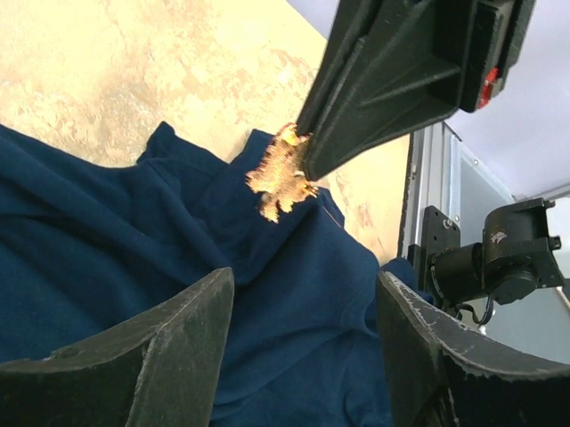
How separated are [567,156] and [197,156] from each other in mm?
619

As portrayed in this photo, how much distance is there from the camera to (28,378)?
0.05 m

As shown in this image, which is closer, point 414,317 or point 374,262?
point 414,317

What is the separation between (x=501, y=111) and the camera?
57.4cm

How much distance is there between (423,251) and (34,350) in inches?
15.38

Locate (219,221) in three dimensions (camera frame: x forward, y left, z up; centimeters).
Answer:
(30.1, 4.9, -0.7)

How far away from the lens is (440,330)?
8.4cm

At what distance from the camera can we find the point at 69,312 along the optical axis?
22.1 centimetres

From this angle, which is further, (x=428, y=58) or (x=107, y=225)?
(x=107, y=225)

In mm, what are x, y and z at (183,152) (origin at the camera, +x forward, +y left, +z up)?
(315, 80, 48)

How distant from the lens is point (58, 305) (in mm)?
220

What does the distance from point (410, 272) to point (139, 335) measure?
35.1 cm

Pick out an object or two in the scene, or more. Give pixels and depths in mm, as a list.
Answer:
- garment (73, 240): 240 mm
- brooch (279, 175): 159 mm

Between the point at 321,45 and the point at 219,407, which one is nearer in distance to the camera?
the point at 219,407

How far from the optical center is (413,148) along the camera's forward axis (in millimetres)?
553

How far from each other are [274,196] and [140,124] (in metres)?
0.19

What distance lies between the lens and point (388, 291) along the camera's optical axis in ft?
0.39

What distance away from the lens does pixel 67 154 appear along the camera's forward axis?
10.24 inches
